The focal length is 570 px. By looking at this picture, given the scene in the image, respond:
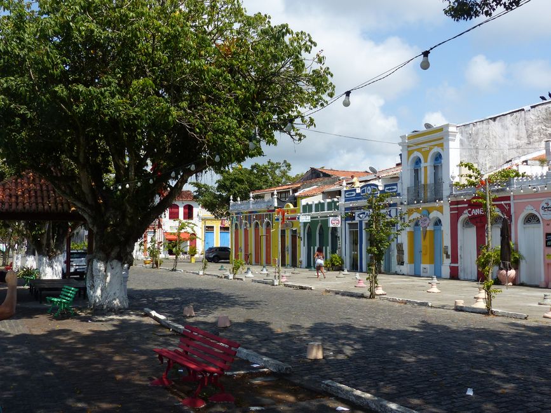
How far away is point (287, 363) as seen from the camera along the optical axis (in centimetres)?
882

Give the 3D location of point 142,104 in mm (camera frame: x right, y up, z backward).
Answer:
(-2818, 2154, -12008)

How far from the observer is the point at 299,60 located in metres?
14.1

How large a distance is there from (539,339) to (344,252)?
24.1 m

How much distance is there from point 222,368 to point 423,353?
162 inches

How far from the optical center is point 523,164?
85.1 feet

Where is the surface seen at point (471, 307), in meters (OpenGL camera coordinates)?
(5.29, -2.71, -15.31)

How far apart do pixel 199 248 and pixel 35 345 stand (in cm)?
5423

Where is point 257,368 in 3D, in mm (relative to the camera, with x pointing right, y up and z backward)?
(-268, -2445, -8562)

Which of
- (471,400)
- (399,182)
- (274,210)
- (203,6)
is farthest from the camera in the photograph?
(274,210)

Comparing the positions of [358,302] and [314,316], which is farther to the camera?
[358,302]

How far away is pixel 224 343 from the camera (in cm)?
730

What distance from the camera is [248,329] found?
478 inches

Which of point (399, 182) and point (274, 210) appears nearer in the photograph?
point (399, 182)

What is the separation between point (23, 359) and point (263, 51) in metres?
8.47

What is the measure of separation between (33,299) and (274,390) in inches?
568

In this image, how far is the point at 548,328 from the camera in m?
12.4

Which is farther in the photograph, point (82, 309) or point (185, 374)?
point (82, 309)

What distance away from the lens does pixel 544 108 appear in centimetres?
2803

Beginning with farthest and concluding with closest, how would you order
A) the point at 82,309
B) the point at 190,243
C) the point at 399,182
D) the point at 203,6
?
the point at 190,243
the point at 399,182
the point at 82,309
the point at 203,6

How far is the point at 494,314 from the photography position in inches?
578

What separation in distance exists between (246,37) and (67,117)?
4738 millimetres

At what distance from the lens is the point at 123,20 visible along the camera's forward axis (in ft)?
39.0
